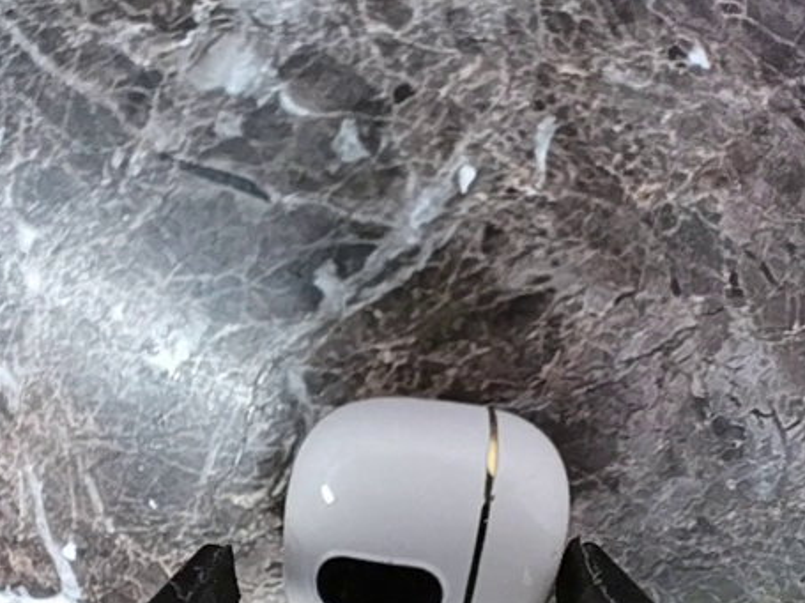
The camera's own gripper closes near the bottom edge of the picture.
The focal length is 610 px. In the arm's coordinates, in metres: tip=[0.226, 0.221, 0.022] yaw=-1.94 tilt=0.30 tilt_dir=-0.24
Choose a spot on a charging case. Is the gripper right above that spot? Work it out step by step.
Charging case: at (425, 526)
Going straight down, the gripper lands at: (397, 578)
Offset right in the image: about 0.004 m
Offset up in the image: about 0.017 m
Image right, in the arm's axes = (cos(yaw), sin(yaw)) = (cos(-1.94), sin(-1.94)) = (-0.361, -0.933)
Image up, in the arm's axes = (-sin(yaw), cos(yaw)) = (0.933, -0.361)
Move = offset right * image right + offset up * image up = 0.004 * (-0.361, -0.933) + 0.017 * (0.933, -0.361) = (0.014, -0.010) m
New position = tip + move = (0.226, 0.221) + (0.014, -0.010) = (0.240, 0.211) m
Distance to move = sqrt(0.014^2 + (-0.010)^2) = 0.017 m
Lined up (within 0.02 m)? 0.017 < 0.02, so yes
